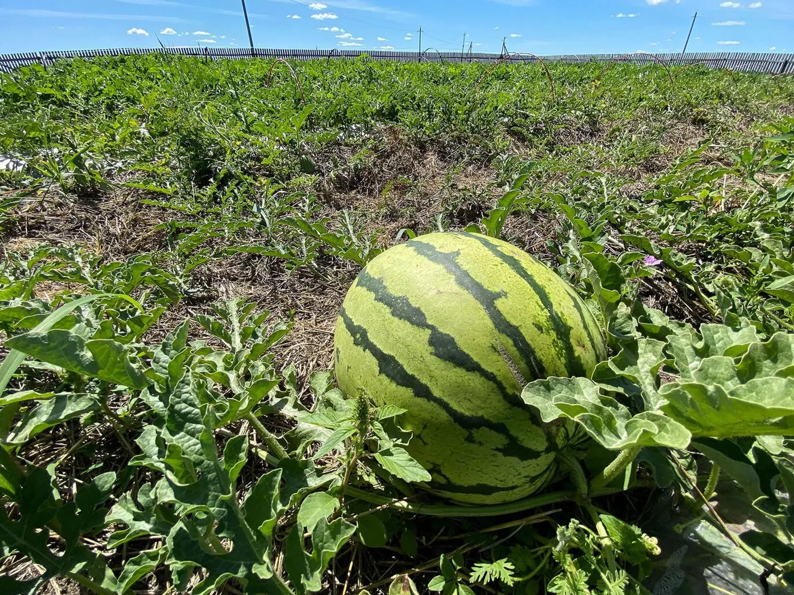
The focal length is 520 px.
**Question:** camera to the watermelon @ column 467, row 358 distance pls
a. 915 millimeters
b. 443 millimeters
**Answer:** b. 443 millimeters

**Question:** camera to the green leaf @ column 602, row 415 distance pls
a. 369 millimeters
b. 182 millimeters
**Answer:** a. 369 millimeters

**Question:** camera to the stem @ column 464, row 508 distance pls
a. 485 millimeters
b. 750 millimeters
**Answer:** a. 485 millimeters

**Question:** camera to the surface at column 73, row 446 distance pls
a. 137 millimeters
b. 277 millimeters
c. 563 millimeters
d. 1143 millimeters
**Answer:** c. 563 millimeters

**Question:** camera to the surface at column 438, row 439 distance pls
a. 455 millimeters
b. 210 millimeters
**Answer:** a. 455 millimeters

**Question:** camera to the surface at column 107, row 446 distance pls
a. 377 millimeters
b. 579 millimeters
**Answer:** b. 579 millimeters

